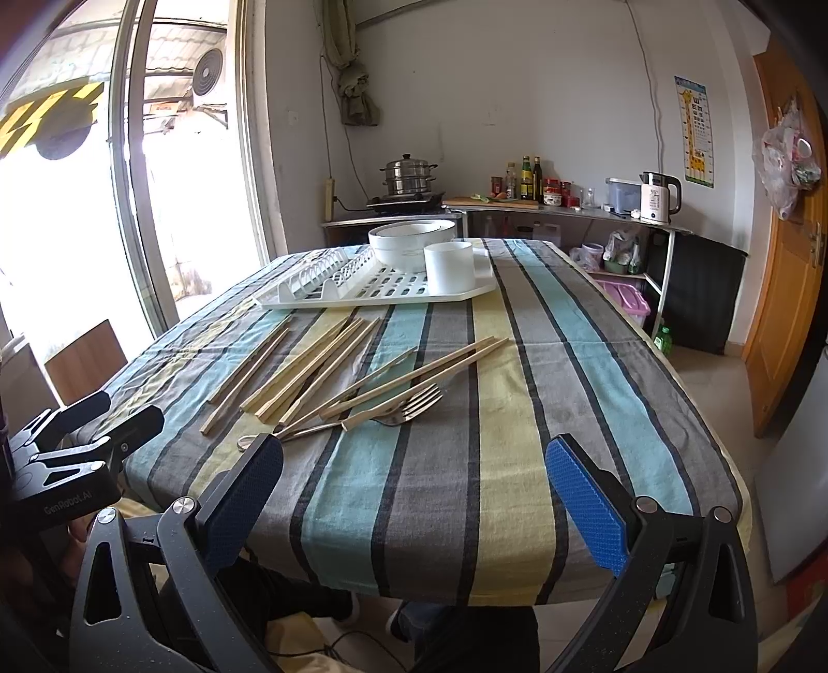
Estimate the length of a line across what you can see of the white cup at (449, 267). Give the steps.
Physical size ~ 6.6 cm
Edge pixels: (425, 270), (474, 265)
Apparent size = sqrt((474 - 425)**2 + (270 - 265)**2) = 49 px
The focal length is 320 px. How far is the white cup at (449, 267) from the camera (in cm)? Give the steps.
Depth = focal length * physical size / apparent size = 320 * 6.6 / 49 = 43.1 cm
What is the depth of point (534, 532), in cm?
14.4
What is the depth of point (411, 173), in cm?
143.1
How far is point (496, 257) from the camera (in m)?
0.62
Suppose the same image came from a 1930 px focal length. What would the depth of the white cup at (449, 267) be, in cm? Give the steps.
Depth = focal length * physical size / apparent size = 1930 * 6.6 / 49 = 260.0 cm
